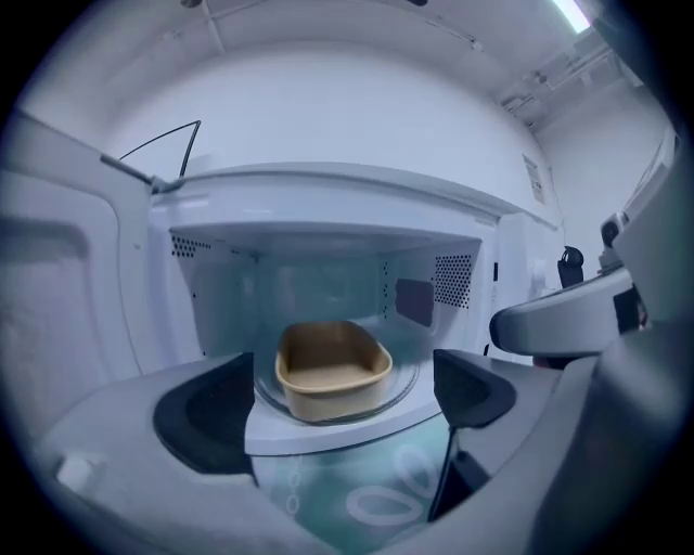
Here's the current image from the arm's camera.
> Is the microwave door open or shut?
The microwave door is open.
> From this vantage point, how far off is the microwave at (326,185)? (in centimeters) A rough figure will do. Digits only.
11
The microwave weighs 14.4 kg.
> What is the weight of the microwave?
The microwave weighs 14.4 kg.
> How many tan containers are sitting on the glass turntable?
Just one
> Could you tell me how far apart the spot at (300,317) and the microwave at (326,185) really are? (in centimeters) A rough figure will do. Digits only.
34
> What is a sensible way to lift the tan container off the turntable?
Grip opposite sides and keep it level
